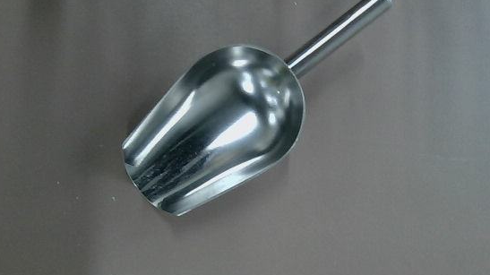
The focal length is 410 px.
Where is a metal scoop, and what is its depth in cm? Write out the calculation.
Location: (227, 121)
Edges: (220, 49), (299, 128)
Span in the image = √((299 - 220)² + (128 - 49)²) = 112 px
True span ≈ 8.4 cm
Distance = focal length × true span / span in the image = 410 × 8.4 / 112 = 30.8 cm
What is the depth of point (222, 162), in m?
0.32
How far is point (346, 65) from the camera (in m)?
0.37
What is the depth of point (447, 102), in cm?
37.9
